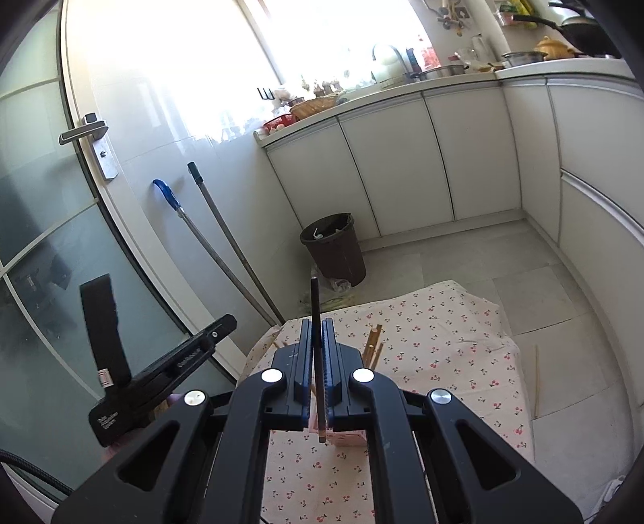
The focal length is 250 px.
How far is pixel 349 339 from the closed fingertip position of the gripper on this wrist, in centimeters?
44.8

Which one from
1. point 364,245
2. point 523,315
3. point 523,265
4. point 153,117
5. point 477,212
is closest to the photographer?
point 153,117

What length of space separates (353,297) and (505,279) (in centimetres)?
67.2

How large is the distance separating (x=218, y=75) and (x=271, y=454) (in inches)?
55.80

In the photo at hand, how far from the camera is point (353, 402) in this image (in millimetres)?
67

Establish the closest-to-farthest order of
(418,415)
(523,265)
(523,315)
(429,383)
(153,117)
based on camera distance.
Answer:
(418,415)
(429,383)
(153,117)
(523,315)
(523,265)

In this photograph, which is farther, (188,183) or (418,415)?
(188,183)

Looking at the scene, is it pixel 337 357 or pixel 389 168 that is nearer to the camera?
pixel 337 357

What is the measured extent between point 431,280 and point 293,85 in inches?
59.68

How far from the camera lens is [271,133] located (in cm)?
111.1

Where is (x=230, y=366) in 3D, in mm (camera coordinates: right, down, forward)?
(-226, 260, 582)

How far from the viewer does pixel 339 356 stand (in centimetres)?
8.8

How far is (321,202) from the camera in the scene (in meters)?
1.23

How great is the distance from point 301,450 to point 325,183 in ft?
3.60

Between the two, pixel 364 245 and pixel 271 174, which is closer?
pixel 271 174

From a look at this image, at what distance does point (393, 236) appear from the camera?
1247 millimetres

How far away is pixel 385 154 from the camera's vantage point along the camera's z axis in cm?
100.8

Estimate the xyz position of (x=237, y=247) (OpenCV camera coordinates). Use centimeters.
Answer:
(-24.9, -5.8, 73.9)

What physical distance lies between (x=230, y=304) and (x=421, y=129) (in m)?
1.04

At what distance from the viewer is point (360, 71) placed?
1.22m

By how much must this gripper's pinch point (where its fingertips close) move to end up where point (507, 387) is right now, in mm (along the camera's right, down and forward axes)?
(325, 172, 163)

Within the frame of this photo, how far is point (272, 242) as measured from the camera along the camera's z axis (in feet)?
3.55

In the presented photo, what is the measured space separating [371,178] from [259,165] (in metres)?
0.53

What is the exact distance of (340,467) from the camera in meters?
0.31

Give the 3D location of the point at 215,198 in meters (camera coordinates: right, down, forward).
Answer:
(-0.361, -0.239, 0.805)

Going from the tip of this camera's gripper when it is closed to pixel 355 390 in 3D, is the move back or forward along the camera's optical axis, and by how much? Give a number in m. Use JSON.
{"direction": "back", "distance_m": 0.058}

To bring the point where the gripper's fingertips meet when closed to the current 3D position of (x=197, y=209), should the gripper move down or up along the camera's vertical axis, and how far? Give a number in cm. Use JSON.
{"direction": "up", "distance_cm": 21.9}
